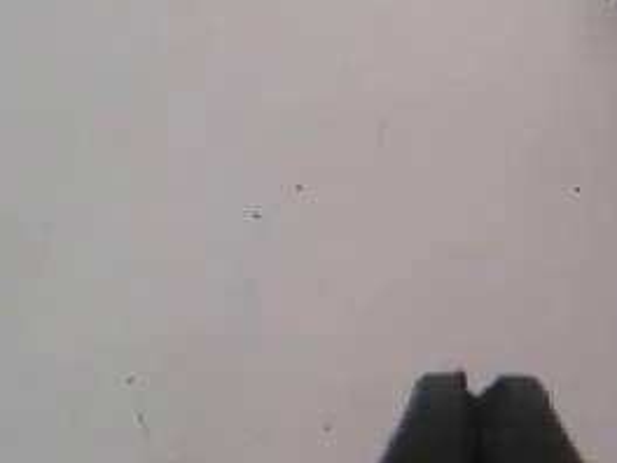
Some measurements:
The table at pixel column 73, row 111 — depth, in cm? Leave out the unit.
36.3
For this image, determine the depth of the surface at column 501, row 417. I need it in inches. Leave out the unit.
4.1
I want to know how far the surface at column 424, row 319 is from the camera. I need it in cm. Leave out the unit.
29.0
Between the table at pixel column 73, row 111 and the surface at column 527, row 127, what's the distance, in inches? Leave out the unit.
5.4
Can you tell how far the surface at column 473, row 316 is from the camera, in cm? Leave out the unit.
28.9
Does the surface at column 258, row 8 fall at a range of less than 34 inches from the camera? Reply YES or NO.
YES
